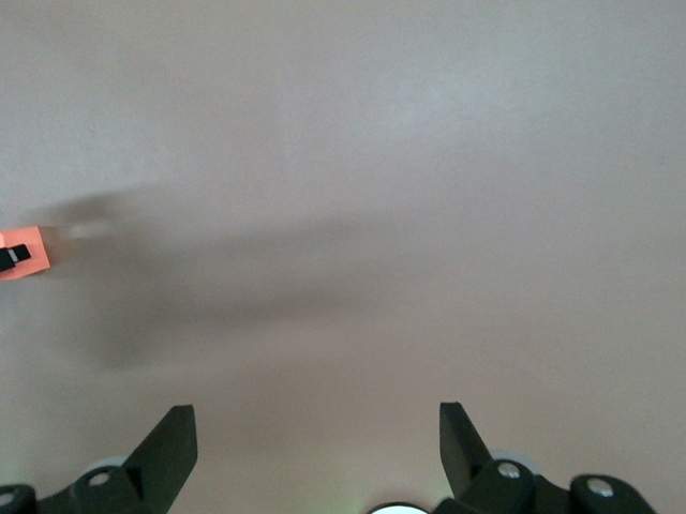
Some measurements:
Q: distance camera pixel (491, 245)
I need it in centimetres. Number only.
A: 55.1
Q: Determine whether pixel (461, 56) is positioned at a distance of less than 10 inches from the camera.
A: No
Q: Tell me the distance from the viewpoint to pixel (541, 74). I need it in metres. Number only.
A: 0.496
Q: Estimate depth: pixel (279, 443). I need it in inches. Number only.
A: 25.6
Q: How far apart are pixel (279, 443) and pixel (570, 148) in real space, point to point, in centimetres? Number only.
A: 59.3
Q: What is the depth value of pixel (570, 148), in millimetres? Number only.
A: 514
